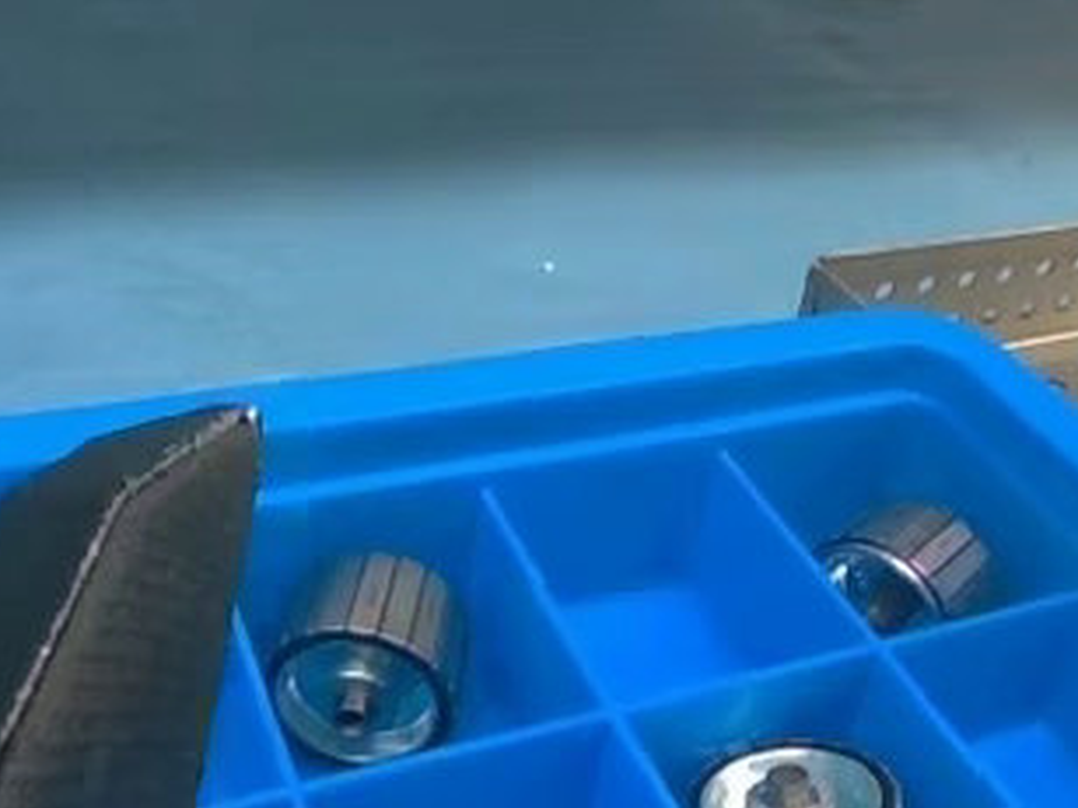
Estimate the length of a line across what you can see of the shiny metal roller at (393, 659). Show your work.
True size ≈ 3.2 cm
Endpoints: (271, 659), (463, 659)
Size in pixels = 463 − 271 = 192 px
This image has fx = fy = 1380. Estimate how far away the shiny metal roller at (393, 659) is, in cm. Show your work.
Distance from the camera = focal length × true size ÷ size in pixels = 1380 × 3.2 ÷ 192 = 23.0 cm
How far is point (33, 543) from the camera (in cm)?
7.9
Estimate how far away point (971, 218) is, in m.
0.471
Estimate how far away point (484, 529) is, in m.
0.255
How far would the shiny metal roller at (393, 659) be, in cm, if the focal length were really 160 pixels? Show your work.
Distance from the camera = focal length × true size ÷ size in pixels = 160 × 3.2 ÷ 192 = 2.7 cm
